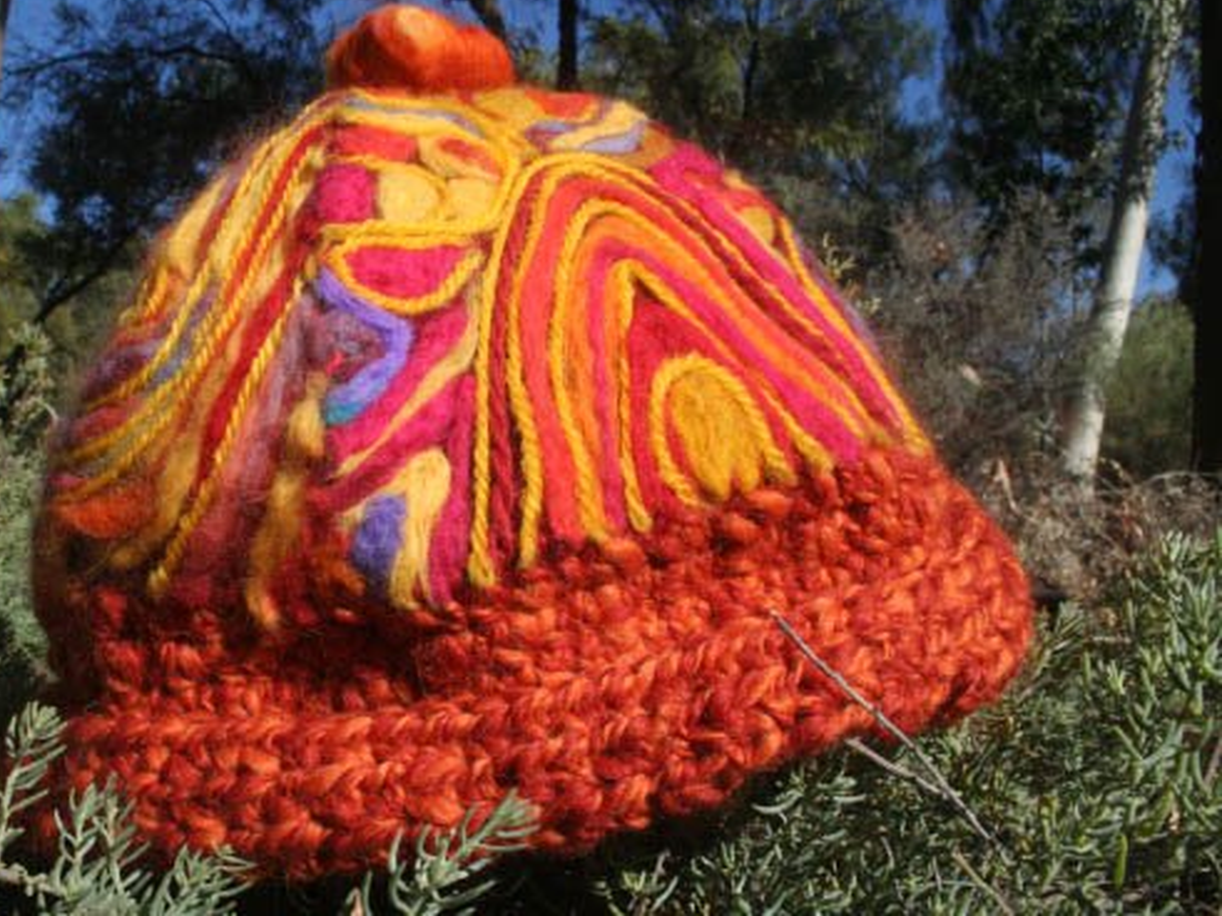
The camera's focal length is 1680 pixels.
From end to end, how long is the orange crochet brim? Tell me briefly. Answer: It's 22.6 cm long.
How far off is the orange crochet brim from whoever took this picture? Tell me briefly. Answer: I'd estimate 38.2 cm.
What's the physical length of the orange pompom top? Tell me briefly. Answer: That's around 5.2 cm.
What's the depth of the orange pompom top in this frame? Tell me briefly. Answer: Depth: 47.2 cm.
